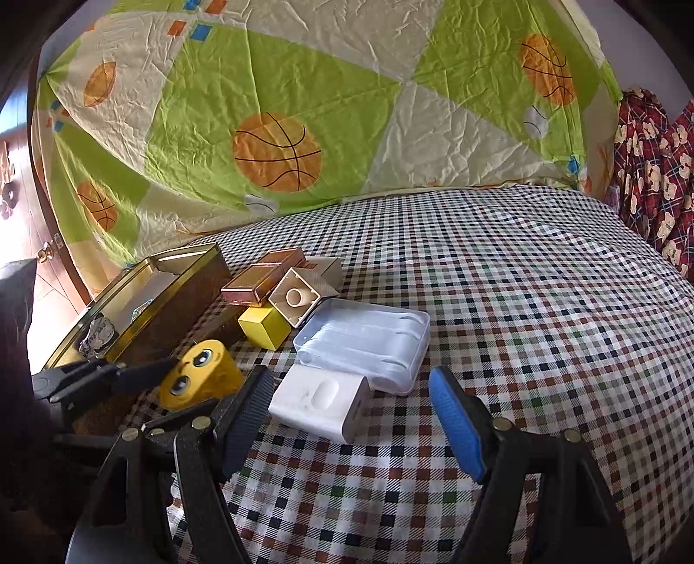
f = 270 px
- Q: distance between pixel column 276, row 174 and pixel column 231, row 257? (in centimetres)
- 16.4 cm
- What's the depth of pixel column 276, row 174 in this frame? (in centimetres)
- 41.5 cm
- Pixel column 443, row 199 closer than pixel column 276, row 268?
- No
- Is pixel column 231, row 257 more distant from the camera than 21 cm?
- Yes
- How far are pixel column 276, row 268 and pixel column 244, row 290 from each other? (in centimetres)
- 3.3 cm
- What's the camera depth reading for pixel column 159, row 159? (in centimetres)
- 37.9 cm
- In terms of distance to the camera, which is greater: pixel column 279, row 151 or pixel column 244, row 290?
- Pixel column 279, row 151
